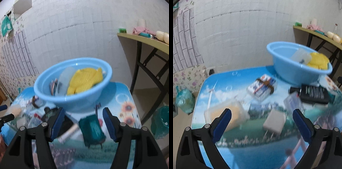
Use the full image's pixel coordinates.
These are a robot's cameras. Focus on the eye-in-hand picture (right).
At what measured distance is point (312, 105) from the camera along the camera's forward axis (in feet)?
0.61

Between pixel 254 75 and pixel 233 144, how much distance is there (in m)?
0.23

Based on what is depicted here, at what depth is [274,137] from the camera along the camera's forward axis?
0.14 metres

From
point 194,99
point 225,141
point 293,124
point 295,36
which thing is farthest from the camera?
point 194,99

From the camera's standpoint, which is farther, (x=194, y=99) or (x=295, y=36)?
(x=194, y=99)

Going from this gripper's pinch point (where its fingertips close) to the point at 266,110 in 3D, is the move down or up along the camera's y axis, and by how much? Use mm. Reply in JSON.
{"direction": "down", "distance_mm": 24}

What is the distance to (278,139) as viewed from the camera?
0.14 metres

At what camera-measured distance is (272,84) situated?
0.21m

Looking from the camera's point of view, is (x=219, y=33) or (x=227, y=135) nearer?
(x=227, y=135)

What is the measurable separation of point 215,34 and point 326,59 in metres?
0.74

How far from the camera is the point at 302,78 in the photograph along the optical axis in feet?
0.66

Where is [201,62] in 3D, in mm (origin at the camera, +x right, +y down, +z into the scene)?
(-555, -222, 617)

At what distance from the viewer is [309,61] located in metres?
0.22

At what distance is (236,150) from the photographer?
117mm

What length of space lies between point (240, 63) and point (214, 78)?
1.648ft

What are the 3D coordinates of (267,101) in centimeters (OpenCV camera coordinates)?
(2.6, 4.5, 20.9)

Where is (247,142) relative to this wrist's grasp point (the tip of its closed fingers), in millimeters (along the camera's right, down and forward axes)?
(-29, 80, 3)

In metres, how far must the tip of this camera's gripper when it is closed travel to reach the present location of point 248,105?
0.08

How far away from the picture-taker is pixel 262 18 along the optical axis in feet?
1.62

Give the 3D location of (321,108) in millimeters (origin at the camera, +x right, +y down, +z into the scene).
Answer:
(183, 67, 167)

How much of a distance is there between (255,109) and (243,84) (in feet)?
0.34

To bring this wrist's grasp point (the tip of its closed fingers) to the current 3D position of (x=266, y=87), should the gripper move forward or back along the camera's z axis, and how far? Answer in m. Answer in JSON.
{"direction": "forward", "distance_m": 0.076}

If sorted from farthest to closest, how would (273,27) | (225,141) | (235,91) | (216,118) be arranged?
(273,27)
(235,91)
(225,141)
(216,118)

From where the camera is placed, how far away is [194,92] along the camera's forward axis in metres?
0.82

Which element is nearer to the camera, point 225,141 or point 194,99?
point 225,141

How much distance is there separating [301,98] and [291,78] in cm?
7.3

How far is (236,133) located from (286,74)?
0.21m
